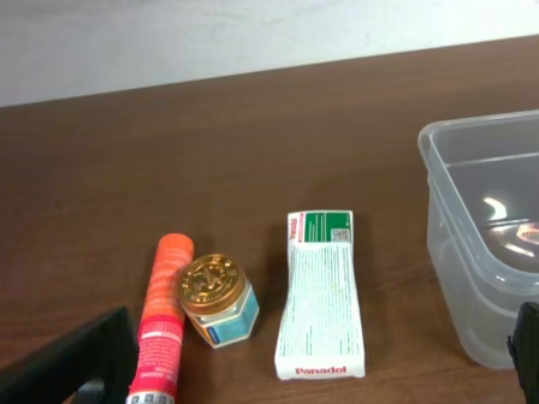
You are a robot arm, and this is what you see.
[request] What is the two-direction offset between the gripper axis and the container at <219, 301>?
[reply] 6.4 centimetres to the left, 8.9 centimetres down.
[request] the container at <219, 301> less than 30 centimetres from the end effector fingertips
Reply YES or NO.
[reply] YES.
